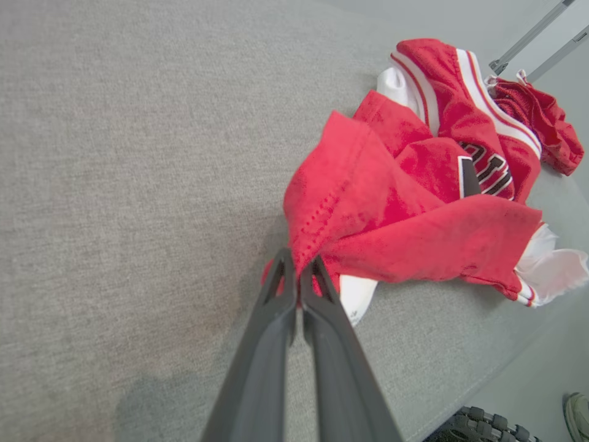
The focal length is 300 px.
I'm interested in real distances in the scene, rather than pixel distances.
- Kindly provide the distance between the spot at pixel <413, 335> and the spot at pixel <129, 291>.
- It comes to 18.7 cm.
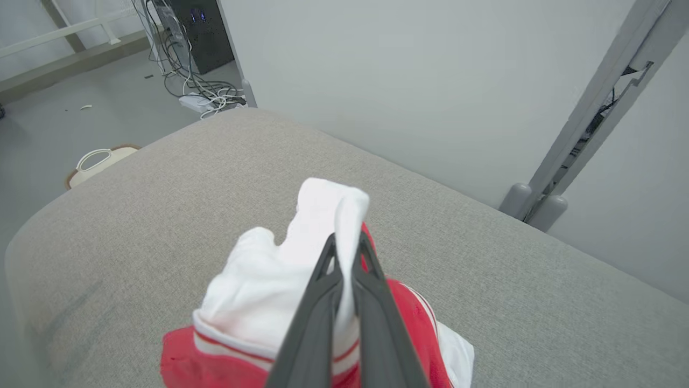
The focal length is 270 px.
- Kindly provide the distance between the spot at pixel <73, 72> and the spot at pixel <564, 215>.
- It comes to 261.8 cm.
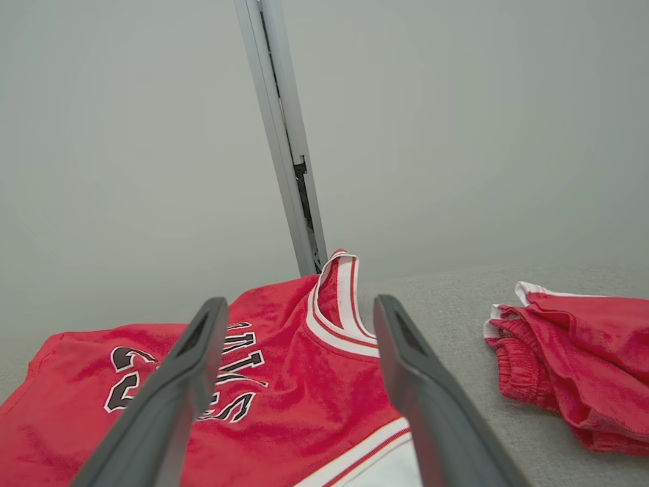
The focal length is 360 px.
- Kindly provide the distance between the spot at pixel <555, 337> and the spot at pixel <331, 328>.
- It comes to 15.2 cm.
